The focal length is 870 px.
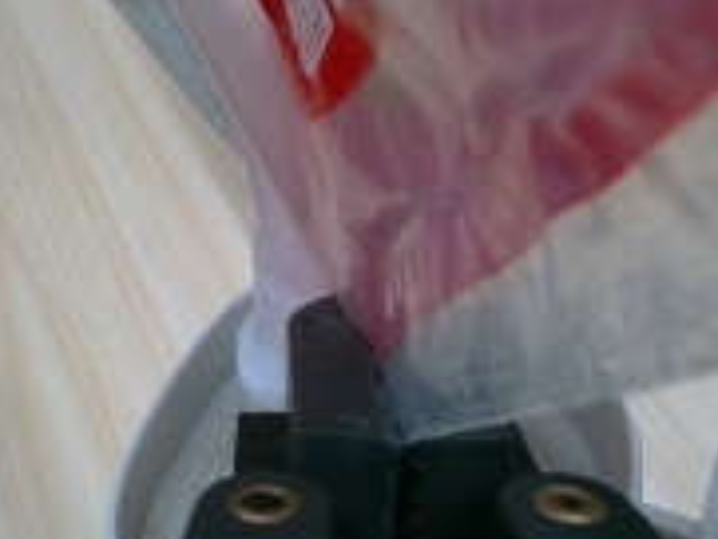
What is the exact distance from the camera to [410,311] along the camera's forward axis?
9.2 centimetres

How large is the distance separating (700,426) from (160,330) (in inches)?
6.52

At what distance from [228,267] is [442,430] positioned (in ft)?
0.697

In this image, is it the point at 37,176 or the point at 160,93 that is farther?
the point at 160,93

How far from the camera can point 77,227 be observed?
30.1 cm

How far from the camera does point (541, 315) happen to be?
0.256ft

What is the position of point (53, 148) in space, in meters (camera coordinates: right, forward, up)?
(-0.119, 0.329, 0.047)

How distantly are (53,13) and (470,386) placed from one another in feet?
1.191

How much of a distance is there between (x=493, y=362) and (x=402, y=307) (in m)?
0.015

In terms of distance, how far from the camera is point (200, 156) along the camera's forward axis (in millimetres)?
328

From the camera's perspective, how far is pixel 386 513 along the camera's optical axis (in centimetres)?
8.1

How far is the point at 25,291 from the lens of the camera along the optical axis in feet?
0.922

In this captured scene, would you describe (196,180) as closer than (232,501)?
No

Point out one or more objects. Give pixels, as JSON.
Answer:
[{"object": "pouch", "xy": [561, 93]}]

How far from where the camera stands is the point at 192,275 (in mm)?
289

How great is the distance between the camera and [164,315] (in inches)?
10.92

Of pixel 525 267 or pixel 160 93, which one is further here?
pixel 160 93

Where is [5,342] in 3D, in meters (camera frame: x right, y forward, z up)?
(-0.113, 0.267, -0.024)
